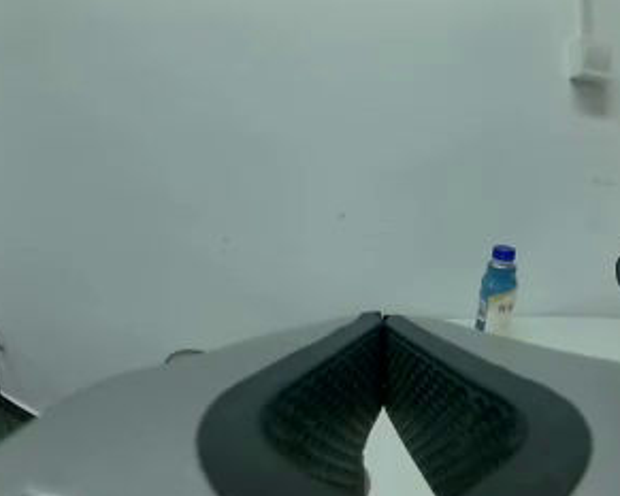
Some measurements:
Estimate the camera's range to pixel (422, 262). In cm, please.

66.4 cm.

Which is the far one, pixel (333, 207) or the bottle at (499, 286)?

Pixel (333, 207).

Who is nearer to the camera, pixel (324, 184) or pixel (111, 316)?

Pixel (324, 184).

Tell me the distance from the camera to pixel (578, 116). In cm, please.

51.1 cm.

Does pixel (457, 186) fall at a range of less than 100 cm from the camera? Write 1 for yes and 0 for no.

1

So is pixel (218, 126) further from the camera than 140 cm, would you say? Write 1 for yes and 0 for no.

0

